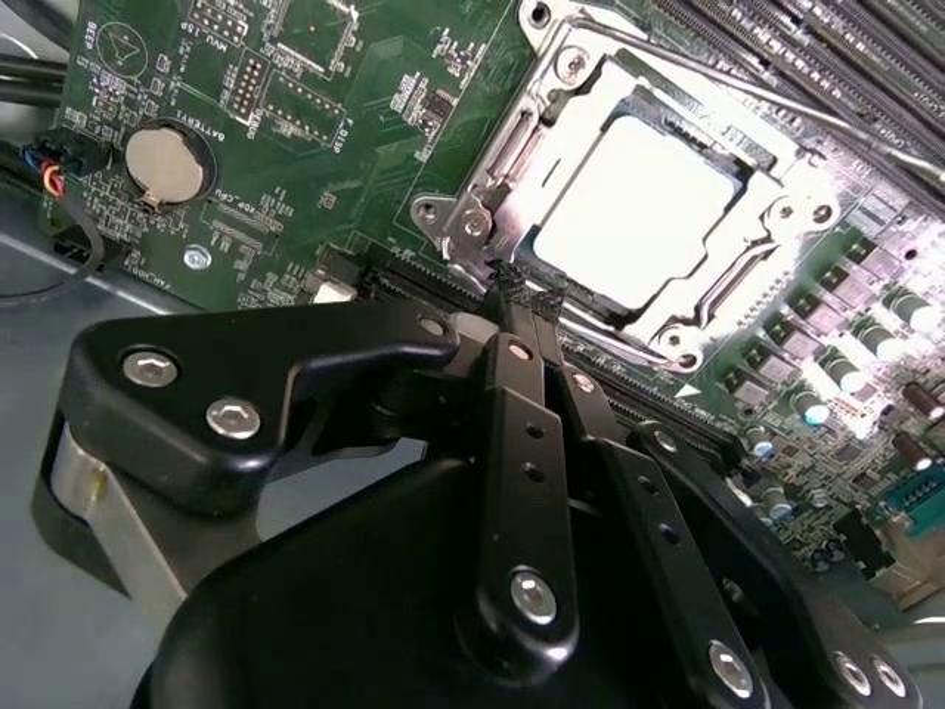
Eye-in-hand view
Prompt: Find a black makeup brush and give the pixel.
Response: I can't find the black makeup brush in this picture.

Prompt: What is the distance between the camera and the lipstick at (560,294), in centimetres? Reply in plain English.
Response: I can't spot any lipstick.

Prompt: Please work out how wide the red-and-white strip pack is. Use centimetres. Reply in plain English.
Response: I can't answer that: there isn't a red-and-white strip pack in the photo.

Prompt: Give a pixel on a round coin battery, and its distance along the optical axis in centimetres.
Response: (161,164), 15.2 cm

Prompt: Give the pixel coordinates of a thin metal lever.
Response: (783,105)

Prompt: From the camera, how far is the chip at (629,206), in centimetres? Reply in plain English.
Response: It's about 15.3 cm away.

Prompt: What is the depth value of the socket at (798,191), in centimetres? Reply in plain English.
Response: Its depth is about 15.5 cm.

